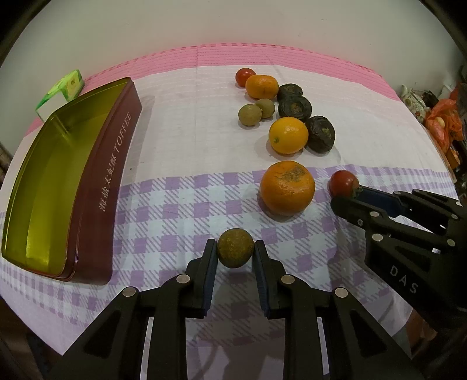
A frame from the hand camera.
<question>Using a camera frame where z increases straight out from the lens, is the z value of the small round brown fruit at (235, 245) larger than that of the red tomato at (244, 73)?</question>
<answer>no</answer>
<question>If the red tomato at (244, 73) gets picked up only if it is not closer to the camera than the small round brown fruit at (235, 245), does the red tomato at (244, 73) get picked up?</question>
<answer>yes</answer>
